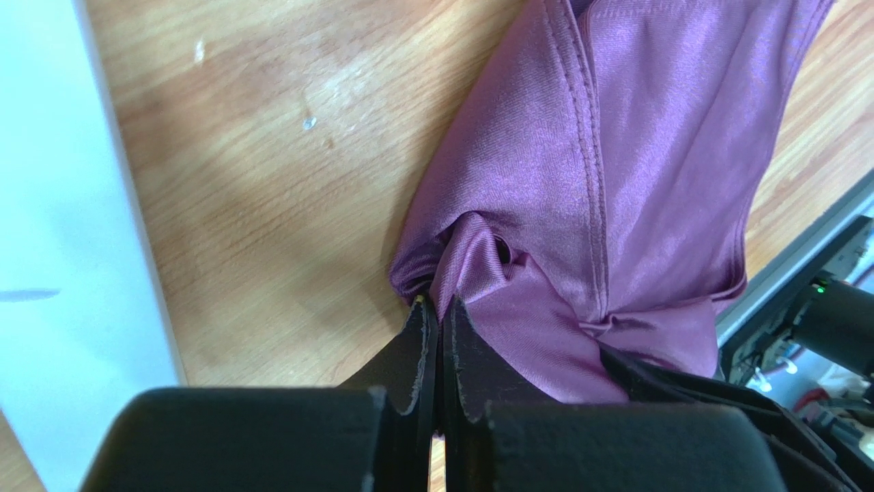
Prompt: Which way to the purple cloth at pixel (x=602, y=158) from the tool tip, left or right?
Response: right

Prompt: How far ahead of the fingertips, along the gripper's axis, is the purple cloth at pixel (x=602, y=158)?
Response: about 2.2 inches

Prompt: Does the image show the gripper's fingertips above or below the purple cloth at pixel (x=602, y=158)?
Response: below

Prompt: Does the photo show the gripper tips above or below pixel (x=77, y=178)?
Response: below

